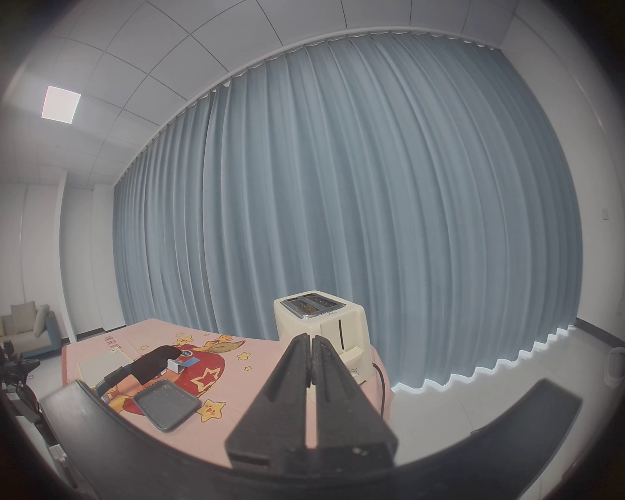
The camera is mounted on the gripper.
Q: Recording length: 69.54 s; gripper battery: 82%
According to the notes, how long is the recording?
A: 69.54 s
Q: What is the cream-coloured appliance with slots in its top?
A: It is a toaster.
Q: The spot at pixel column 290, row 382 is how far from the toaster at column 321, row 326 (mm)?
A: 201 millimeters.
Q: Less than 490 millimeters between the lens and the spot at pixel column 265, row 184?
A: No.
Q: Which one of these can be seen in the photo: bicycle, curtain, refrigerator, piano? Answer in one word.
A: Curtain
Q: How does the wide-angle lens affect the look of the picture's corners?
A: The corners are darkened by the round edge of the fisheye view.
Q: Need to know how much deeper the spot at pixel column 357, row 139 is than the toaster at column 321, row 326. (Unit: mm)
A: 646 millimeters.
